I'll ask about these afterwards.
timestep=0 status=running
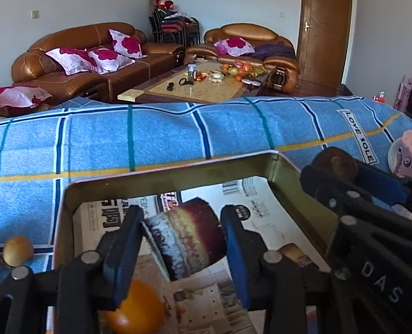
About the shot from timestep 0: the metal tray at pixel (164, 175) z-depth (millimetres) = 205
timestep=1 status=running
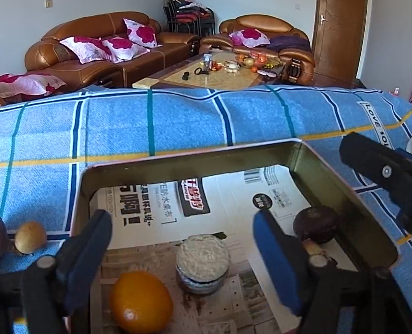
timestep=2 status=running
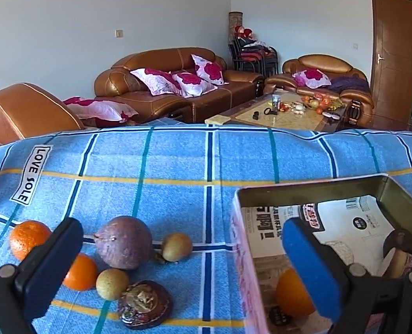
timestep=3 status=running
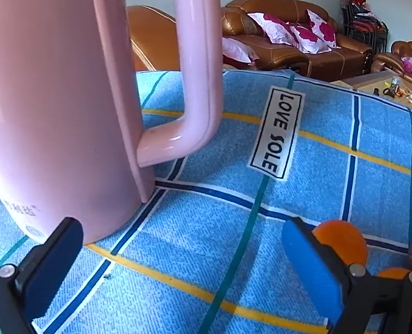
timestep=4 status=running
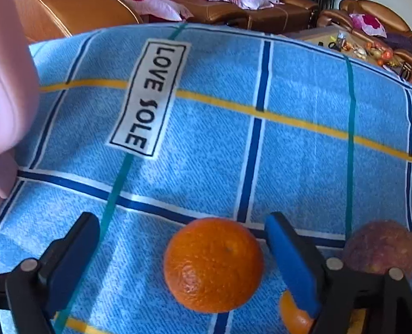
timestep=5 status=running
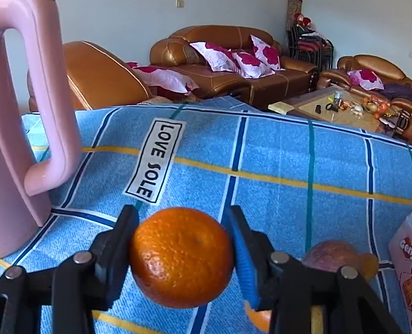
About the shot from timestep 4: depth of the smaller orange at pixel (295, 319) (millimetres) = 92
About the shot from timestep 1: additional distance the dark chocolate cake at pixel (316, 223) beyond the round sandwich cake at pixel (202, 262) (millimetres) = 32
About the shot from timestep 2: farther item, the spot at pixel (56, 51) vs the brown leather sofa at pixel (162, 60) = brown leather sofa at pixel (162, 60)
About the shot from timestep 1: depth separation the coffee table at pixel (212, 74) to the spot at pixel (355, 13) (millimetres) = 1251
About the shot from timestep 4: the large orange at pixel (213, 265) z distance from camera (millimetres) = 93
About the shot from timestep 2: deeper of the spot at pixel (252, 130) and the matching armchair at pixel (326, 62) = matching armchair at pixel (326, 62)
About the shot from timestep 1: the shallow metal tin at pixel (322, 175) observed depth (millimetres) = 198
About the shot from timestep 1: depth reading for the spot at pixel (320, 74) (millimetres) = 3615
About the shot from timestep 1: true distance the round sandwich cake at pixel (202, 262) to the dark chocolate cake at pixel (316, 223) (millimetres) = 92
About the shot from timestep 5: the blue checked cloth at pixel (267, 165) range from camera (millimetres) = 234
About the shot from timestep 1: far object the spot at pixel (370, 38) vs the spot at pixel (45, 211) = spot at pixel (370, 38)
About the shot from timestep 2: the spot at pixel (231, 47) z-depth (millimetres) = 3626
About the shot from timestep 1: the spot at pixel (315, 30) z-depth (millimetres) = 3204
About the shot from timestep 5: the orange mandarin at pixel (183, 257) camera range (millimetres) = 84
